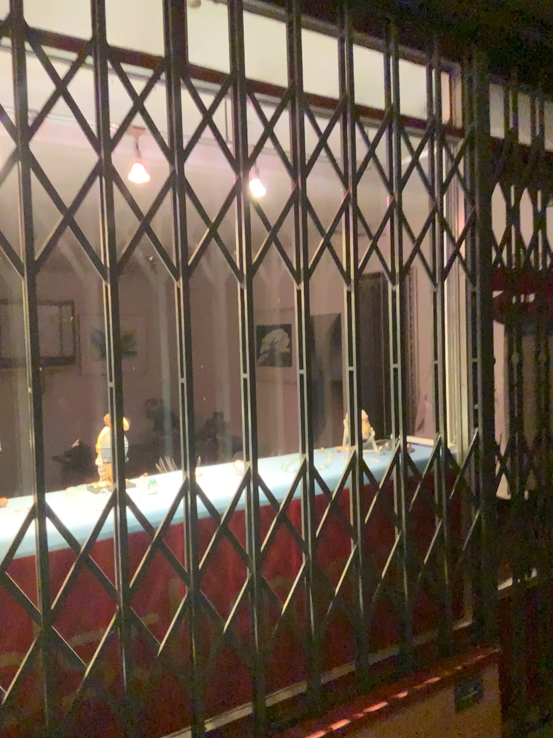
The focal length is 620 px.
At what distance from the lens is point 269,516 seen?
145cm

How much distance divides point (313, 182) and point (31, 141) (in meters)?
1.15

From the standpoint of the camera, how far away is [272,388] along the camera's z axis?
166 inches

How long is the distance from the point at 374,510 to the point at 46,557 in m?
0.85

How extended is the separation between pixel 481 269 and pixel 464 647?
3.60 ft

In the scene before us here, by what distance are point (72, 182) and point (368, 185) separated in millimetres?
1210

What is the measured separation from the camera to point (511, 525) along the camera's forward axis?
1921mm

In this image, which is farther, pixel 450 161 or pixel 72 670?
pixel 450 161

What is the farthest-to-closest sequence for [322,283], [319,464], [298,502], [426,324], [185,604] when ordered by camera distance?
[322,283], [426,324], [319,464], [298,502], [185,604]

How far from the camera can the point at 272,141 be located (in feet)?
4.84

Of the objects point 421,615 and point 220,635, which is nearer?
point 220,635

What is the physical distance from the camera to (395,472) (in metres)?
1.72

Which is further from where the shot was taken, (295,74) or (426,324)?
(426,324)

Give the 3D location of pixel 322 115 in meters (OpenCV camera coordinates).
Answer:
(0.13, -0.72, 1.75)

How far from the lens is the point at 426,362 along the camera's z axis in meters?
2.97

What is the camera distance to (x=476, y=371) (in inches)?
75.3

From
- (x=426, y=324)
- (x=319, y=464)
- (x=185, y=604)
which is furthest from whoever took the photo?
(x=426, y=324)

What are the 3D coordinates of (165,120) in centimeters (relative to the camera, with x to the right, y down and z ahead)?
(-25, -56, 139)

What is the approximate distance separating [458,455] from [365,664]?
635 millimetres

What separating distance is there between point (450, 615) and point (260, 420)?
246cm

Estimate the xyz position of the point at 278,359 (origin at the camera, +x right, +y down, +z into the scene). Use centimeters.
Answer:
(1, -6, 423)

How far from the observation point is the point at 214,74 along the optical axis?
4.49 feet

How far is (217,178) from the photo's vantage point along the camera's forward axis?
2.34 m
